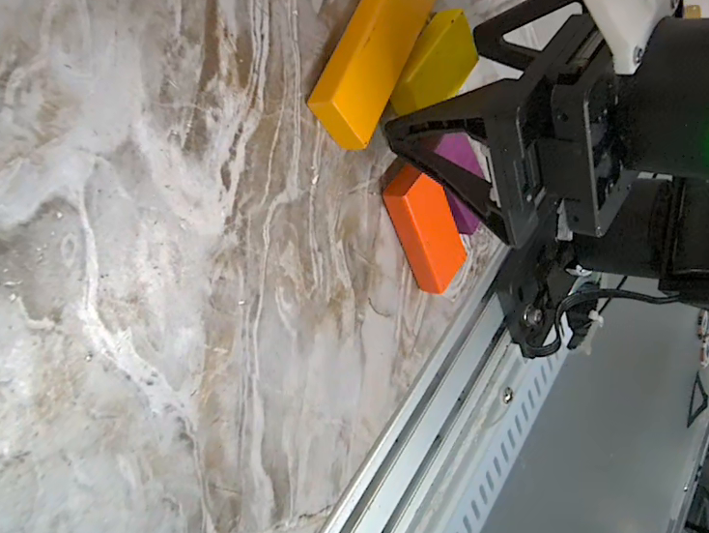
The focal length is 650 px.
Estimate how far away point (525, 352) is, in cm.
42.4
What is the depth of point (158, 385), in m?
0.233
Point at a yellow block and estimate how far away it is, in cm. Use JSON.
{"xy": [347, 99], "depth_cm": 27.2}
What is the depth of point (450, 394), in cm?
37.8
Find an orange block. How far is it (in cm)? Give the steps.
Position in the image: (418, 208)
Endpoints: (403, 168), (450, 284)
Size in the image = √((450 − 403)² + (284 − 168)²) = 125 px
Actual size ≈ 6.4 cm
Distance from the camera = focal length × actual size / size in the image = 650 × 6.4 / 125 = 33.3 cm
